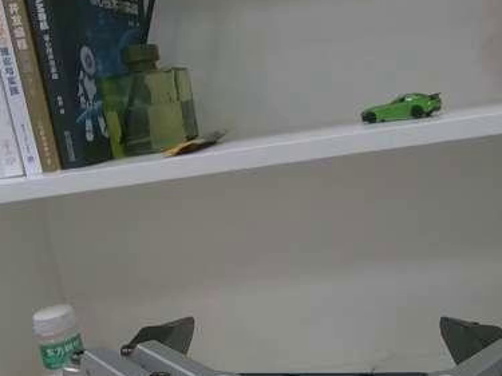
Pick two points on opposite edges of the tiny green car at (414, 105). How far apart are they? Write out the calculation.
Actual size ~ 7.6 cm
Edges: (365, 111), (441, 103)
Size in the image = sqrt((441 - 365)**2 + (111 - 103)**2) = 76 px
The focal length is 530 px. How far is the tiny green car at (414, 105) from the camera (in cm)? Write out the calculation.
Depth = focal length * actual size / size in the image = 530 * 7.6 / 76 = 53.0 cm
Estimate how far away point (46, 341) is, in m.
0.539
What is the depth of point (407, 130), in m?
0.452
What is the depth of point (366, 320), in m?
0.743
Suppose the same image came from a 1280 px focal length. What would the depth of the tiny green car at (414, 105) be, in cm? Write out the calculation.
Depth = focal length * actual size / size in the image = 1280 * 7.6 / 76 = 128.0 cm
